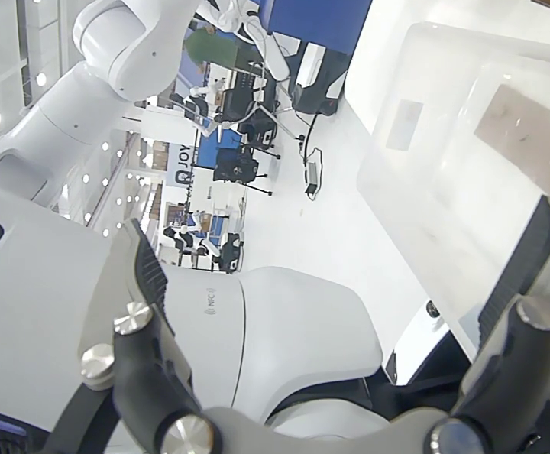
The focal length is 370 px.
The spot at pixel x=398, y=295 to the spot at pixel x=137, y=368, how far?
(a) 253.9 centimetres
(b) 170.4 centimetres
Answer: b
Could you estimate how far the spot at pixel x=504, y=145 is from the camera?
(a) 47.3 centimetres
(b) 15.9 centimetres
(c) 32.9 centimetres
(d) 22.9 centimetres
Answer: c
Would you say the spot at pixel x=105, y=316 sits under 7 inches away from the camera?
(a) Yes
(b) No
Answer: a
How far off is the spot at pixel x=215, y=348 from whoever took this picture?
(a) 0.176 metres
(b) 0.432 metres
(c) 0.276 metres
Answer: b
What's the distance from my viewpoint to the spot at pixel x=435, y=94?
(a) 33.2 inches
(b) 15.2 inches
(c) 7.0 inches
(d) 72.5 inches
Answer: b
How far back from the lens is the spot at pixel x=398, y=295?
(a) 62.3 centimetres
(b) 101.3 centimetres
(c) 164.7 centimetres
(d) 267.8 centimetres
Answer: c
